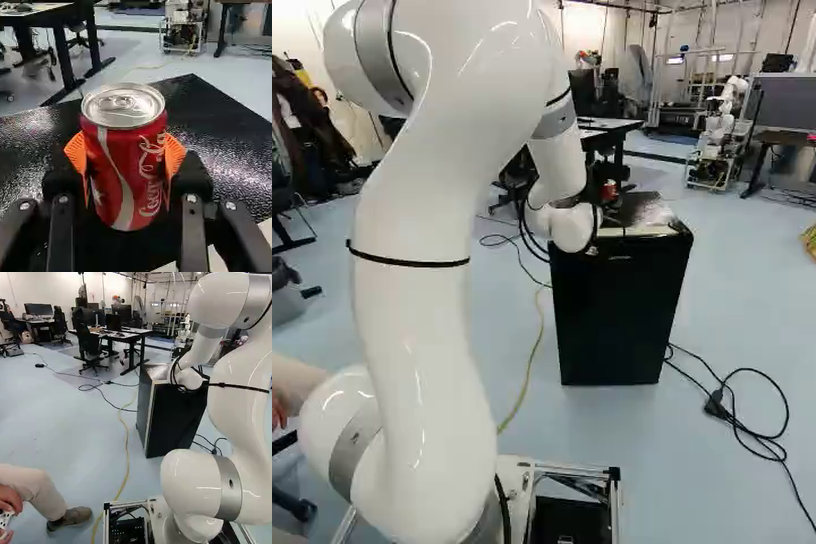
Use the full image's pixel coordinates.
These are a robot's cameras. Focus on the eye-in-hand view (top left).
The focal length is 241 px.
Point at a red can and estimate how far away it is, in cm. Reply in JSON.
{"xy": [123, 164], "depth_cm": 15.9}
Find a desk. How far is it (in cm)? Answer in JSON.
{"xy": [267, 1], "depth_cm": 244.1}
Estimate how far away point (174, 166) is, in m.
0.15
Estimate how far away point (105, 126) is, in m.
0.15
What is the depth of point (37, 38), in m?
3.87
